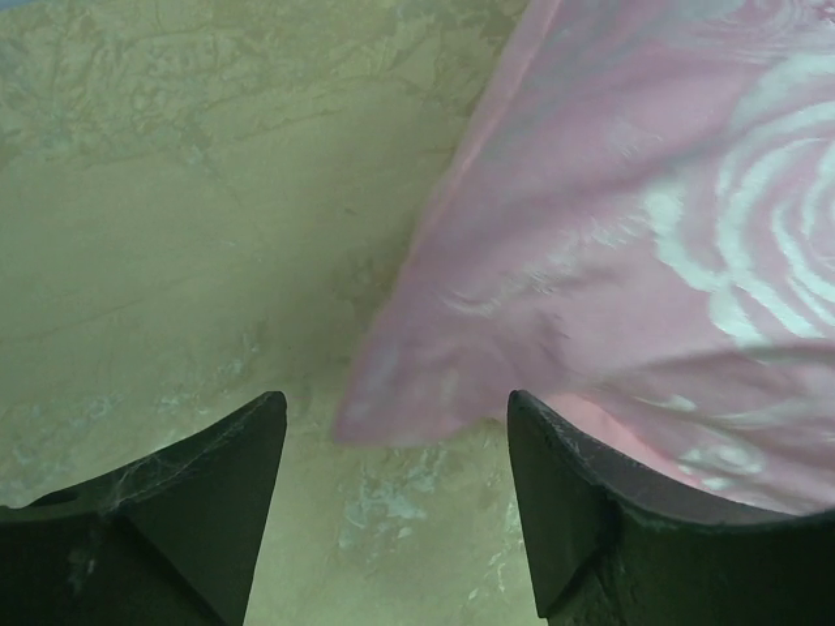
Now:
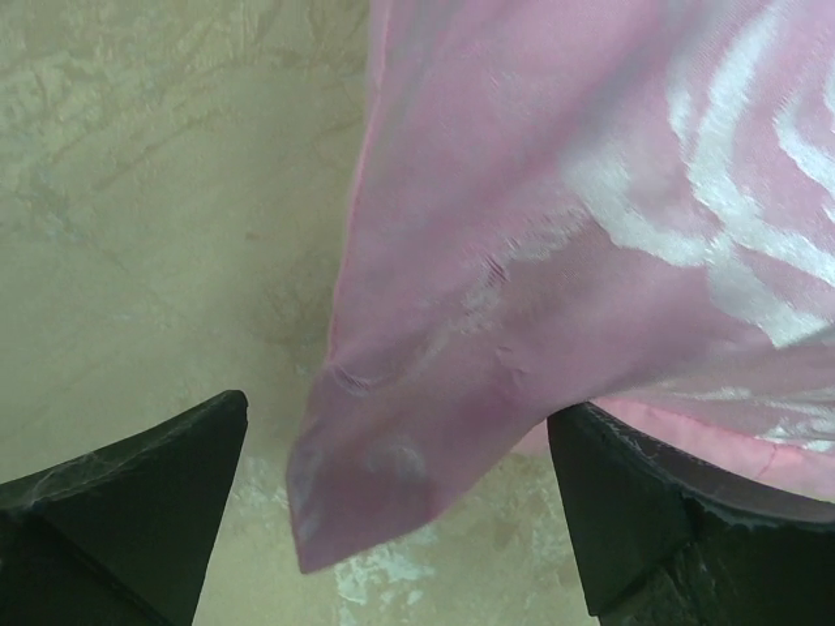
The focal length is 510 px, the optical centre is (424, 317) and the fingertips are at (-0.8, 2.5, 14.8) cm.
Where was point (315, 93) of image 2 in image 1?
[424, 119]
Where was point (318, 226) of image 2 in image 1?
[403, 219]
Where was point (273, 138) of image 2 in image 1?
[384, 143]
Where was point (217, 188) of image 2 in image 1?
[331, 166]
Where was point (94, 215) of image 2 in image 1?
[229, 158]
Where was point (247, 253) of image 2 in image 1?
[342, 223]
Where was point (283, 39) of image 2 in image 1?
[411, 73]
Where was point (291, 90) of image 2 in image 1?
[407, 112]
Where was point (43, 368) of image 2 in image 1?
[152, 265]
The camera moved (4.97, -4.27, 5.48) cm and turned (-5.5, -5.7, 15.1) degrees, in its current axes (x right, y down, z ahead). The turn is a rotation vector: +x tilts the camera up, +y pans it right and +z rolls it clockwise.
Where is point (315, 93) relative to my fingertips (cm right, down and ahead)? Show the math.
Same point in image 1: (424, 119)
Lens distortion: small
Without the rotation = (424, 119) rotated by (5.5, 5.7, -15.1) degrees = (415, 61)
Parallax in x = 415 - 315 = 100 px
Pixels from centre = 415 - 424 = -9 px
Depth = (focal length * move right - pixels from centre * move ahead) / parallax = (510 * 4.97 - (-9) * 5.48) / 100 = (2534.7 - (-49.32)) / 100 = 2584.02 / 100 = 25.8 cm
Right of the camera ~ -5.6 cm
Down from the camera ~ -11.5 cm
Offset = (right, down, depth) - fingertips = (-5.6, -11.5, 25.8) - (-0.8, 2.5, 14.8) = (-4.8, -14.0, 11.0) cm
Between the fingers? no
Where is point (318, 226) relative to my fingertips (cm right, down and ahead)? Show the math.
Same point in image 1: (403, 219)
Lens distortion: small
Without the rotation = (403, 219) rotated by (5.5, 5.7, -15.1) degrees = (421, 170)
Parallax in x = 421 - 318 = 103 px
Pixels from centre = 421 - 424 = -3 px
Depth = (focal length * move right - pixels from centre * move ahead) / parallax = (510 * 4.97 - (-3) * 5.48) / 103 = (2534.7 - (-16.44)) / 103 = 2551.14 / 103 = 24.8 cm
Right of the camera = (x - centre x) * depth / focal length = (318 - 424) * 24.8 / 510 = -5.2 cm
Down from the camera = (y - centre y) * depth / focal length = (226 - 317) * 24.8 / 510 = -4.4 cm
Offset = (right, down, depth) - fingertips = (-5.2, -4.4, 24.8) - (-0.8, 2.5, 14.8) = (-4.4, -6.9, 10.0) cm
Between the fingers? no
